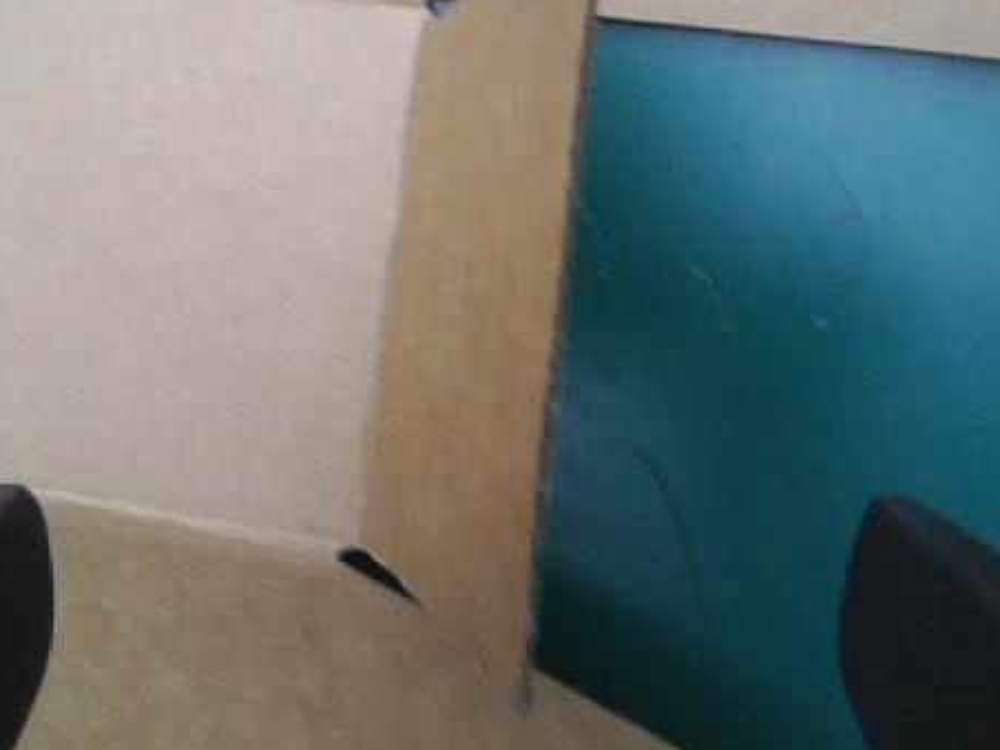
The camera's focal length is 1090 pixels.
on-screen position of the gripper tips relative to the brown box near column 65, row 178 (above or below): Below
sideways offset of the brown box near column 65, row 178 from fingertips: Left by 7.3 cm
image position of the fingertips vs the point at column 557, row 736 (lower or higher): Higher
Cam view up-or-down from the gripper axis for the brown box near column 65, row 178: Up
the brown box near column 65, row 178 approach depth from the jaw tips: 10.3 cm
